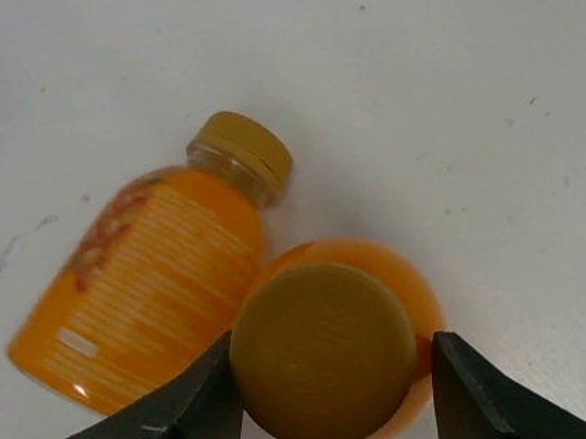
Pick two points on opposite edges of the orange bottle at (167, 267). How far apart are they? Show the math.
Physical span: about 11.5 cm
Opposite edges: (75, 400), (264, 128)
Apparent span = sqrt((264 - 75)^2 + (400 - 128)^2) = 331 px
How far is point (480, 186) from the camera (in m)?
0.236
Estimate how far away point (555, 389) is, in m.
0.219
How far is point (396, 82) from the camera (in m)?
0.248
